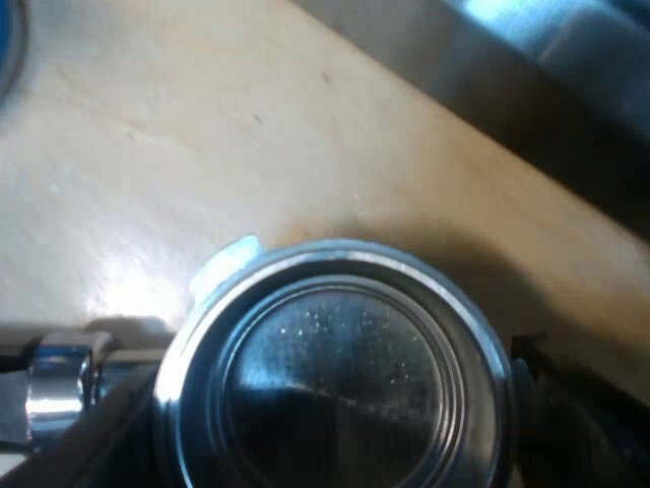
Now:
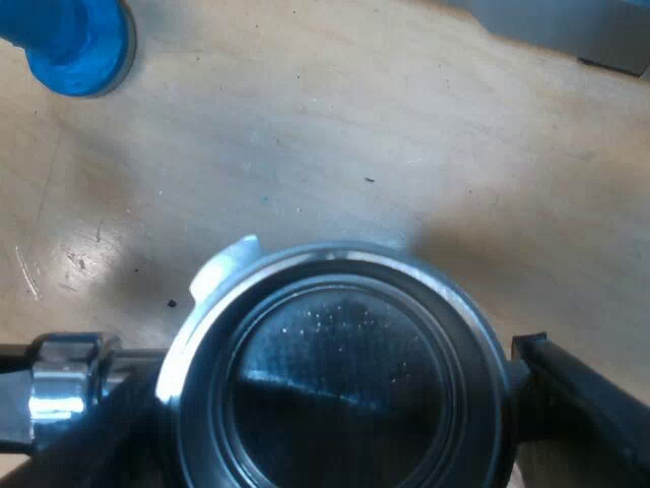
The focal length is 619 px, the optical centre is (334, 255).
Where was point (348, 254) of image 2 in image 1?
moved
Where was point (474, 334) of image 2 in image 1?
on the gripper
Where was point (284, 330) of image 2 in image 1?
moved
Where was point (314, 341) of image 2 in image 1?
moved
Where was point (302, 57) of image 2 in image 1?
[318, 199]
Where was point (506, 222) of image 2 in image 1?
out of view
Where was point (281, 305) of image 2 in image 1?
moved
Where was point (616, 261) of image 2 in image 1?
out of view
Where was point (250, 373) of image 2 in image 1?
moved
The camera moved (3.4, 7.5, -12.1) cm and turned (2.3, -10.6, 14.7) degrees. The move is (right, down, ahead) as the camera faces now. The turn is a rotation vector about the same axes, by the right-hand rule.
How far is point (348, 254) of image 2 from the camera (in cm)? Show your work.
Same point in image 1: it moved, so can't triangulate
Depth ≈ 10.9 cm
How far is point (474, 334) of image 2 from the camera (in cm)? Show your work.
Same point in image 1: it moves with the camera, so can't triangulate
Depth ≈ 10.8 cm
